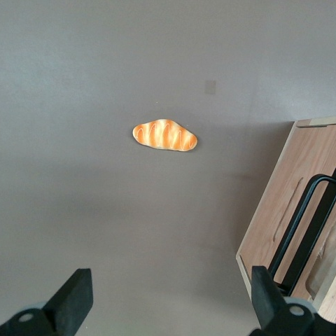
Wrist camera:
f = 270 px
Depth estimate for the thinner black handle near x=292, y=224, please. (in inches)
about 14.6in
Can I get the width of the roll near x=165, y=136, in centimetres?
about 6.2cm
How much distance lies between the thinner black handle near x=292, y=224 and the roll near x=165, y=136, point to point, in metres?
about 0.306m
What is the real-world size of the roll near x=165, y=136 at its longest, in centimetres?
about 13.4cm
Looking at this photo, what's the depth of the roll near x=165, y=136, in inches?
about 22.1in
